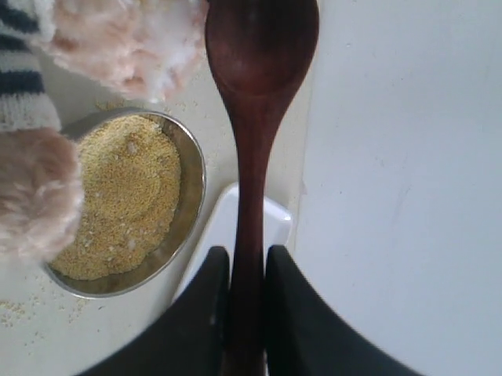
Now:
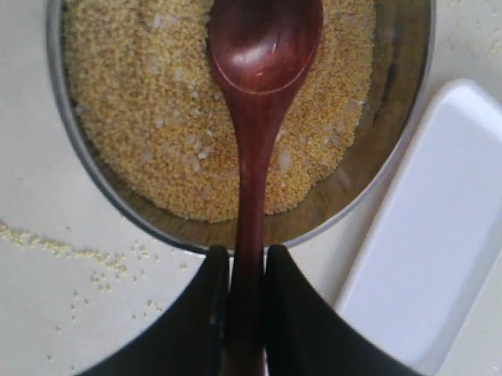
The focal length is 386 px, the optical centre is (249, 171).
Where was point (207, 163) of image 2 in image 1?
[89, 249]
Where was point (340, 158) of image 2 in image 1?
[162, 239]
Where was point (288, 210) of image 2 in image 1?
[132, 269]
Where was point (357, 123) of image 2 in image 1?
[171, 220]
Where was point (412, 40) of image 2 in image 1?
[196, 184]
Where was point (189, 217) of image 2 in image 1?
[78, 278]
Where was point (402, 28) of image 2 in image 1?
[192, 178]
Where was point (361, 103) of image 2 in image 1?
[173, 210]
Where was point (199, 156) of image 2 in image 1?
[85, 245]
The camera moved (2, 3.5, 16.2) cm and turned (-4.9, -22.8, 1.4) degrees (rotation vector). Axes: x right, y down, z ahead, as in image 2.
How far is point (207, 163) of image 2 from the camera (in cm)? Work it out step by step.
In image 1: (89, 249)
Lens distortion: small
Without the rotation = (89, 249) rotated by (4.9, 22.8, -1.4) degrees = (253, 212)
Parallax in y = 212 − 163 = 49 px
Pixels from centre = 212 − 171 = 41 px
Depth = (focal length × move down − pixels from centre × move ahead) / parallax = (386 × 3.5 − 41 × 16.2) / 49 = (1351 − 664.2) / 49 = 686.8 / 49 = 14.0 cm
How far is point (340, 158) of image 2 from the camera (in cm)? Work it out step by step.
In image 1: (162, 239)
Lens distortion: small
Without the rotation = (162, 239) rotated by (4.9, 22.8, -1.4) degrees = (319, 205)
Parallax in y = 205 − 158 = 47 px
Pixels from centre = 205 − 171 = 34 px
Depth = (focal length × move down − pixels from centre × move ahead) / parallax = (386 × 3.5 − 34 × 16.2) / 47 = (1351 − 550.8) / 47 = 800.2 / 47 = 17.0 cm
